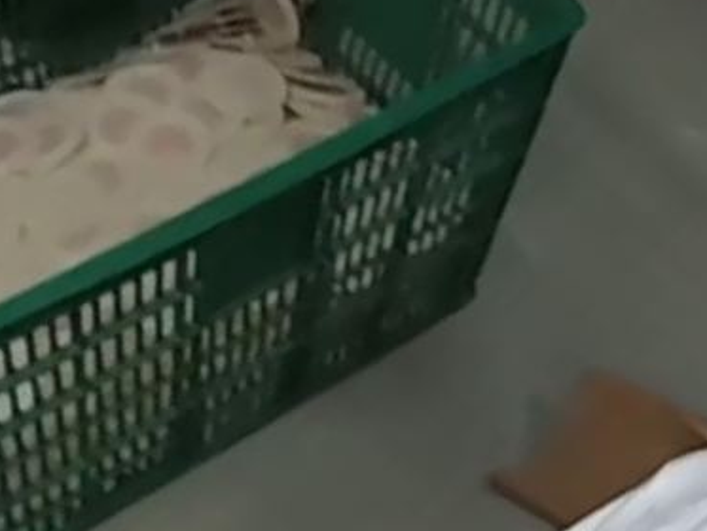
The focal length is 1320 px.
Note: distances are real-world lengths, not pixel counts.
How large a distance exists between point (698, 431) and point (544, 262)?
1.173 ft

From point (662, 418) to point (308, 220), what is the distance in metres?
0.39

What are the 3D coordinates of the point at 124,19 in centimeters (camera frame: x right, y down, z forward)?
(-24.6, -26.2, 139.4)

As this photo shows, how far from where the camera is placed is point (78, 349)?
971 millimetres

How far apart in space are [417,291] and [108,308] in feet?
1.40

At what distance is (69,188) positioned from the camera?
122.0 cm

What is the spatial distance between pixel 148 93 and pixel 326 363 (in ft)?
1.08

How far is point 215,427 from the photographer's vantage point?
1220 millimetres

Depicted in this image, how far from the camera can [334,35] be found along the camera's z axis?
4.658 ft

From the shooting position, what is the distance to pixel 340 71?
4.631 feet

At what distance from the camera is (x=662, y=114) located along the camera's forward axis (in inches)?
63.78

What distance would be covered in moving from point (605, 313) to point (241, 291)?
0.58m

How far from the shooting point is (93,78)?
1.38 m

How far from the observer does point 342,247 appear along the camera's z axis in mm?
1131

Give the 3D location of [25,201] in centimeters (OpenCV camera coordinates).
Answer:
(-30.8, -6.0, 121.3)

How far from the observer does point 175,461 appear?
3.966 ft

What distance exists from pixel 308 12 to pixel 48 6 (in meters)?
0.28

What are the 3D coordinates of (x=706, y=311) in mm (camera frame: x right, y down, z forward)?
(380, 51, 1482)
